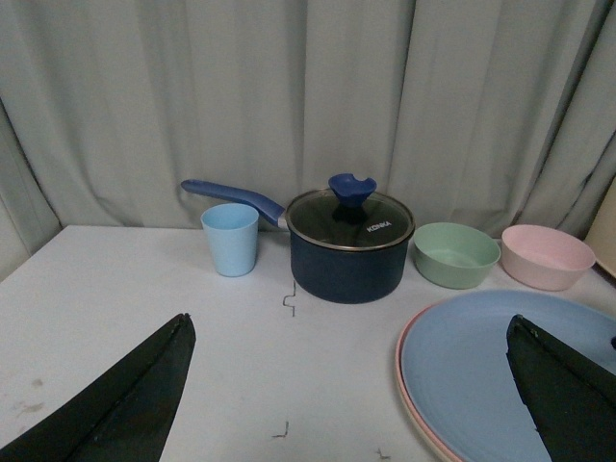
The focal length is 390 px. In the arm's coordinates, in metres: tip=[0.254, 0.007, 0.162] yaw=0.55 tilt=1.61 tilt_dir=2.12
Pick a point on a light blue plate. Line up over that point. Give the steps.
Light blue plate: pixel (456, 372)
Spot straight below the gripper: below the image
Gap right in the image ≈ 0.154 m
Gap up in the image ≈ 0.203 m
Image right, in the arm's axes = (cos(yaw), sin(yaw)) = (cos(0.55), sin(0.55)) = (0.853, 0.523)
Image up, in the arm's axes = (-sin(yaw), cos(yaw)) = (-0.523, 0.853)
Move = gap right × image right + gap up × image up = 0.154 × (0.853, 0.523) + 0.203 × (-0.523, 0.853) = (0.025, 0.254) m
Goal = tip + move = (0.254, 0.007) + (0.025, 0.254) = (0.279, 0.261) m
Distance to move = √(0.025² + 0.254²) = 0.255 m
Lined up already (within 0.02 m)? 0.255 ≥ 0.02, so no
